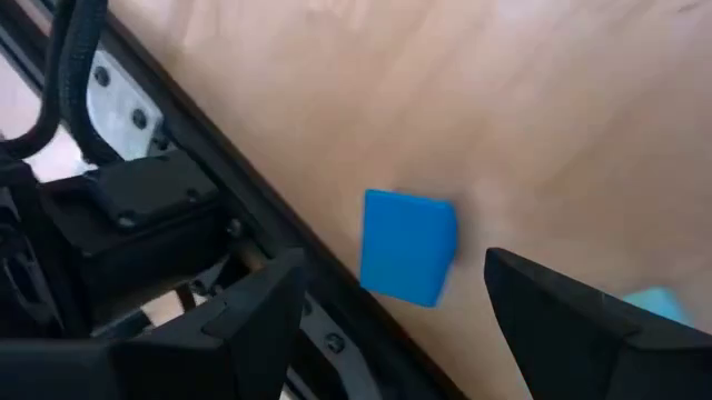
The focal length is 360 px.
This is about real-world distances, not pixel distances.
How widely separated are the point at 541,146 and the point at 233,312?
10.1cm

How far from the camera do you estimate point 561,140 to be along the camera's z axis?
0.110m

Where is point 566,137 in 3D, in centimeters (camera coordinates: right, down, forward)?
(6.3, -2.0, 10.9)

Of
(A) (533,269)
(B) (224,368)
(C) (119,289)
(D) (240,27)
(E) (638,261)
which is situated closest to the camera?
(B) (224,368)

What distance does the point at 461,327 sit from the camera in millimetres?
148

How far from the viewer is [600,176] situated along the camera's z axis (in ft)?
0.353

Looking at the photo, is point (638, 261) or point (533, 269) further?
point (638, 261)

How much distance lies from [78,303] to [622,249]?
17.9cm

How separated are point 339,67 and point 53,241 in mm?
113

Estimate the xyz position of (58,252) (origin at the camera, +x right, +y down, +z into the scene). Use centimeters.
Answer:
(-9.7, 1.6, 11.5)

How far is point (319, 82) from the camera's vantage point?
0.145 metres

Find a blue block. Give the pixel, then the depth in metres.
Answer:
(408, 245), 0.128 metres

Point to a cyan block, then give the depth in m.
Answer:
(656, 302), 0.107 m

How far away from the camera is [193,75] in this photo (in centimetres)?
17.8

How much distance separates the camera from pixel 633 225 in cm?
10.7

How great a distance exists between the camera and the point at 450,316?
149mm

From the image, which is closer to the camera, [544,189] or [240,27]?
[544,189]

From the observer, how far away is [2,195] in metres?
0.110
